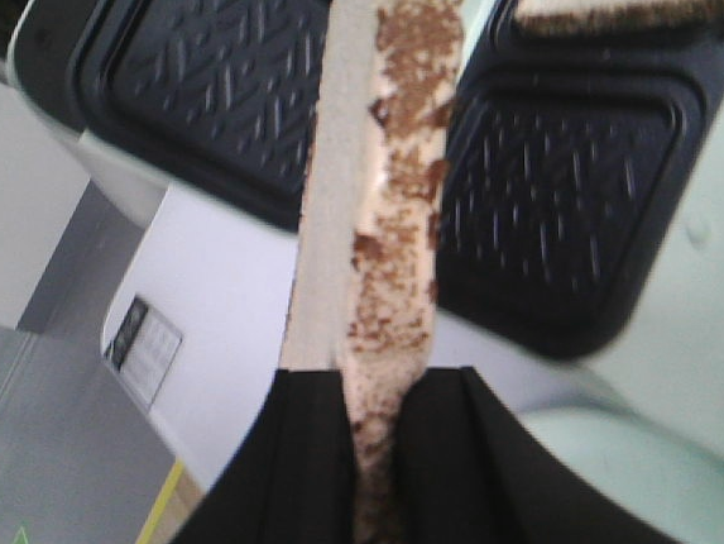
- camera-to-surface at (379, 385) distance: 97mm
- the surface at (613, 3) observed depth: 275mm
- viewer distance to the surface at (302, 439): 88mm
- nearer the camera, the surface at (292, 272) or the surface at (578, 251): The surface at (578, 251)
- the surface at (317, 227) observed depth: 135mm
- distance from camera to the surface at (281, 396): 99mm
